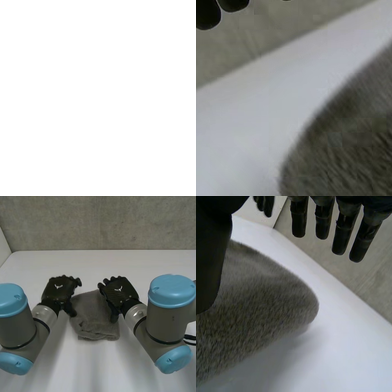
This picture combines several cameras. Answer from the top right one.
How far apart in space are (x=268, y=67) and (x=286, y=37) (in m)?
0.13

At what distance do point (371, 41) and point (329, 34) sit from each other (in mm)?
144

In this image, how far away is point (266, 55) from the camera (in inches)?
26.90

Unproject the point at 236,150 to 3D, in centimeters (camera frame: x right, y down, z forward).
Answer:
(-5.6, 5.1, 36.4)

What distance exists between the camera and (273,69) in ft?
1.89

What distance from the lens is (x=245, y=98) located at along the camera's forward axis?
503mm

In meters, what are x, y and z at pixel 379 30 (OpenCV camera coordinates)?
(0.132, -0.104, 0.543)

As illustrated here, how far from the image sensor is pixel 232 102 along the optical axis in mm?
509

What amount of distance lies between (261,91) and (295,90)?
0.238 feet

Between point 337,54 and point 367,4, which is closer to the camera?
point 337,54

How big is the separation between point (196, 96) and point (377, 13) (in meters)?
0.35

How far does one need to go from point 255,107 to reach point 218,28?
261 millimetres

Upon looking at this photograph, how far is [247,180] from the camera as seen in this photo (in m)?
0.30

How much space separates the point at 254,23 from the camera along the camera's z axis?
679 mm

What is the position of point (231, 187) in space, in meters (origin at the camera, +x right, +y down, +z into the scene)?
(-0.050, 0.072, 0.305)

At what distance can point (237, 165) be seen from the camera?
0.34 meters

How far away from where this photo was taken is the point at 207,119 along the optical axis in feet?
1.59

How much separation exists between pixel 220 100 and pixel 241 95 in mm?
39

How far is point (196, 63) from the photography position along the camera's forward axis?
659 millimetres
